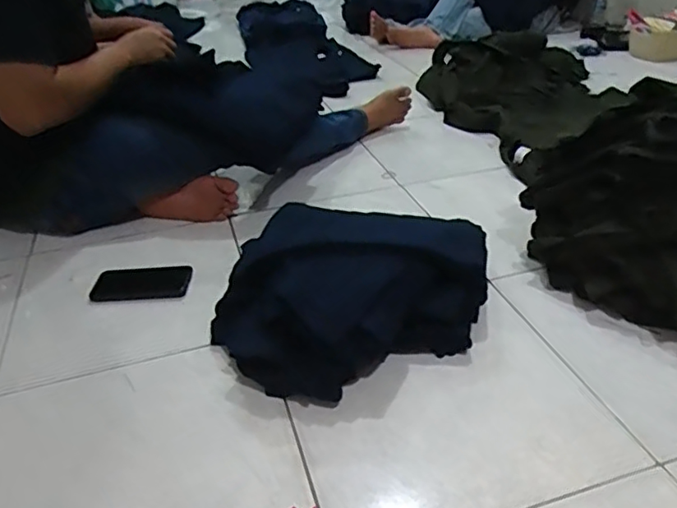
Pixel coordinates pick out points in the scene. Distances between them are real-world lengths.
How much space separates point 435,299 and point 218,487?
37.6cm

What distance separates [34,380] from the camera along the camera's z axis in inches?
32.57

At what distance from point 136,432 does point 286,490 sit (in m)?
0.221

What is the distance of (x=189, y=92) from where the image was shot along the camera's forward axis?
1.039m

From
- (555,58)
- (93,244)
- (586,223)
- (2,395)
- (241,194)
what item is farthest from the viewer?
(555,58)

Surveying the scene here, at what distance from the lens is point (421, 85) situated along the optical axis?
1.757 meters

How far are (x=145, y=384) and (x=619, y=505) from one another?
0.626 metres

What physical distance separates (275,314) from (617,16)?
7.457 feet

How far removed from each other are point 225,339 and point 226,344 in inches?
0.64

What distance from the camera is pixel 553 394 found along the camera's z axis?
2.504 ft

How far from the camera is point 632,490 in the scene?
63.9 cm

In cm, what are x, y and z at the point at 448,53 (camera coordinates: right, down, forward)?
(34.2, -62.6, 176.7)

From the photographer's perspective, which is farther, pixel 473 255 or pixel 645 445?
pixel 473 255

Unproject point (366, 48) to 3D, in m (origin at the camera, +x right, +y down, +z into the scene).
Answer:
(0.112, -0.835, 2.312)

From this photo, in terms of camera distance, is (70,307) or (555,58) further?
(555,58)

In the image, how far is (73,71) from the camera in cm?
92.8

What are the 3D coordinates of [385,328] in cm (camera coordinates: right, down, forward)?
(6.5, 10.2, 78.1)

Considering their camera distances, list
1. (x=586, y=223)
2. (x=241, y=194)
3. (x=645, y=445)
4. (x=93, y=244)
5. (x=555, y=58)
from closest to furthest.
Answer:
(x=645, y=445) < (x=586, y=223) < (x=93, y=244) < (x=241, y=194) < (x=555, y=58)

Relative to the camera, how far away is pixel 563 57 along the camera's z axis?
1870mm

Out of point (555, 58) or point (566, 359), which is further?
point (555, 58)

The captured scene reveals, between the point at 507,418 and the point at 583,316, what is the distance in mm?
262

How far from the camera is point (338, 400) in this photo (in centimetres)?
75.9

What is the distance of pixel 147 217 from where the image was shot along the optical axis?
117.5cm
